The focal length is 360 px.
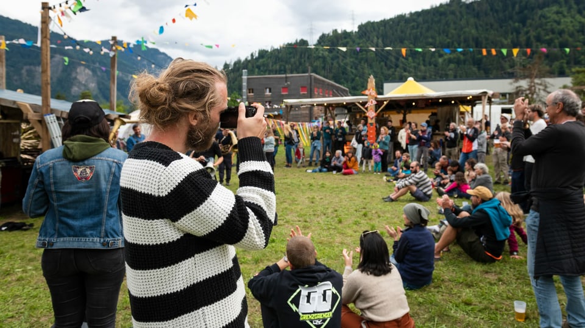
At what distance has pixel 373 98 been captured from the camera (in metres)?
15.5

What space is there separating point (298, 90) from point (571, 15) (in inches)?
2316

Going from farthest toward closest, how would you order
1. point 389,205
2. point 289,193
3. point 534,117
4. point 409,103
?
point 409,103, point 289,193, point 389,205, point 534,117

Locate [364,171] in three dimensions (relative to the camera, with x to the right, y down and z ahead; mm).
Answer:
(2752, 304, 13930)

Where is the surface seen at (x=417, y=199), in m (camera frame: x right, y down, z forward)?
(3.00, 0.86, 8.67)

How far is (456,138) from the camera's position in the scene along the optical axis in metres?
13.0

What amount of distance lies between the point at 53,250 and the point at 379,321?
2308 millimetres

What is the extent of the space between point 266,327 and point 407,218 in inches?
79.3

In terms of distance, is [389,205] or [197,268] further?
[389,205]

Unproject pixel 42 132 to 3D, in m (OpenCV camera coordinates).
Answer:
(-5.17, -0.64, 7.49)

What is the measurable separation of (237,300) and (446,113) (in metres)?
20.4

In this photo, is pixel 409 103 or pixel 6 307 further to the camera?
pixel 409 103

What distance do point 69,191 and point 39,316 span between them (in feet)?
7.16

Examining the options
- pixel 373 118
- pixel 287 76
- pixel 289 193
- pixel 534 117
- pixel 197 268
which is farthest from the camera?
pixel 287 76

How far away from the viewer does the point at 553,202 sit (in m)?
2.77

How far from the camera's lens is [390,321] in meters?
2.82

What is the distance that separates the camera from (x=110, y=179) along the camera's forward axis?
2307 mm

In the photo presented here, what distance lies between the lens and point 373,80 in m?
15.1

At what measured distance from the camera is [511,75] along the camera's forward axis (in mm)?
52906

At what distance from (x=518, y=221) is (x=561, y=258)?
9.29 feet

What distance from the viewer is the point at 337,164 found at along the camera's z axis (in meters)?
14.0

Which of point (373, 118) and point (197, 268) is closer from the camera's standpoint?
point (197, 268)

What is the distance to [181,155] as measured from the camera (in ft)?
3.72
